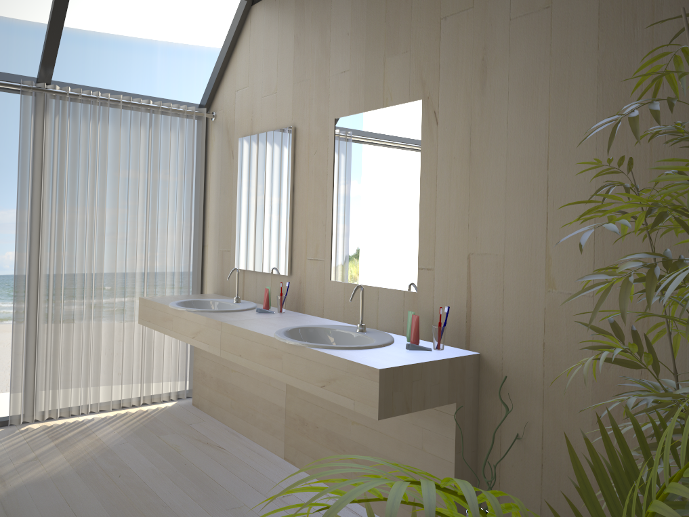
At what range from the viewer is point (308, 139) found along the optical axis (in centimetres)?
336

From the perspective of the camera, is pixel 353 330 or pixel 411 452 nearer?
pixel 411 452

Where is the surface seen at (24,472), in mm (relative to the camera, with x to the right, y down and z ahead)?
(-1592, 1063, 3054)

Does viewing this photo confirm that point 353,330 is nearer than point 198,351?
Yes

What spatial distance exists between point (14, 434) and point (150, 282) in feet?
3.91

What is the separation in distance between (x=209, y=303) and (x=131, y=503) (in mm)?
1343

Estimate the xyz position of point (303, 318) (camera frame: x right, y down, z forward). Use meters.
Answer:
(-0.22, 0.32, 3.24)

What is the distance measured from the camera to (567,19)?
208cm

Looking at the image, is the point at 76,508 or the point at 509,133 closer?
the point at 509,133

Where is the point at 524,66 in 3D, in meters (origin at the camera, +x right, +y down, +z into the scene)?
(0.68, -0.73, 2.22)

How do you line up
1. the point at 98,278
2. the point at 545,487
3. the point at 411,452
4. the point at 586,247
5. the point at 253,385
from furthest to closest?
the point at 98,278, the point at 253,385, the point at 411,452, the point at 545,487, the point at 586,247

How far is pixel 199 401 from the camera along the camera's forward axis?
13.7ft

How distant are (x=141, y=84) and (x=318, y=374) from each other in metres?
12.8

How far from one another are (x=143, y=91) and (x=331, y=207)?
11801mm

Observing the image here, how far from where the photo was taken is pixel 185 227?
4.26 metres

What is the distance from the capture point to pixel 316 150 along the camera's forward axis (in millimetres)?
3297

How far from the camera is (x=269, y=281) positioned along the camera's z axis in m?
3.70

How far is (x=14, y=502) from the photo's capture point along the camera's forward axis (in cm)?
273

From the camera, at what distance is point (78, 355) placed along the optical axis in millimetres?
3852

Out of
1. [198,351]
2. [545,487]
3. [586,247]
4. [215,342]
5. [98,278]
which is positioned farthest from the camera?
[198,351]

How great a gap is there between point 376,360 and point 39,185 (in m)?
2.56

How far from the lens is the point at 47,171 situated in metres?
3.68

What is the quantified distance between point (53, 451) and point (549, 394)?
2.66 m
